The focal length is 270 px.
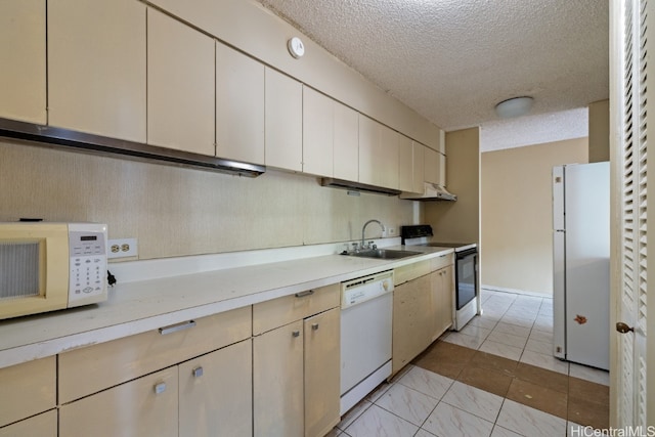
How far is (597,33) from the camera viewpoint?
1786mm

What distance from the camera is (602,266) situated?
2.23 m

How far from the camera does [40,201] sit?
3.66ft

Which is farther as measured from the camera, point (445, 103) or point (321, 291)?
point (445, 103)

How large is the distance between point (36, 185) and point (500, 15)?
8.37ft

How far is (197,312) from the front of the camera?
0.97 metres

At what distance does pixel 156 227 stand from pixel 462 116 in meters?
3.32

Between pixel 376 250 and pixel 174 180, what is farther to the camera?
pixel 376 250

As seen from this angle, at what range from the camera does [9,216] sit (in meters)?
1.05

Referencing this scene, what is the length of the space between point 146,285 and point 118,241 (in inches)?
10.0

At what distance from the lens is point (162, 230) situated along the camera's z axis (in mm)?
1436

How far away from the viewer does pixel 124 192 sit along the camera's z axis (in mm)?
1322

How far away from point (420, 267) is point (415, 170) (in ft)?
4.00

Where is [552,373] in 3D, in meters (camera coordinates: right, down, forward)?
(1.81, 1.25, 2.19)

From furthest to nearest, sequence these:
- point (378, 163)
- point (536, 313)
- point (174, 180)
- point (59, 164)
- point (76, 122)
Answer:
point (536, 313), point (378, 163), point (174, 180), point (59, 164), point (76, 122)

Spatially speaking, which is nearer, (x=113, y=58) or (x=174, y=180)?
(x=113, y=58)

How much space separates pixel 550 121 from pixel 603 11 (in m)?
2.12

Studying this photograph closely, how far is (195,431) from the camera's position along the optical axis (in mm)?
993

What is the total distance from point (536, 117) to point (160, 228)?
13.4ft

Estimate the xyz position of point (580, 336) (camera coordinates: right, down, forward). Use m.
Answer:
(2.16, 1.01, 2.31)

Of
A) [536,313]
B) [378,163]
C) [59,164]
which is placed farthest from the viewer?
[536,313]

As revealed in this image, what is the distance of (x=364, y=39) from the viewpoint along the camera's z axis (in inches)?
73.4

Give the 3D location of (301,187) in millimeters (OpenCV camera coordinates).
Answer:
(-208, -245, 2160)
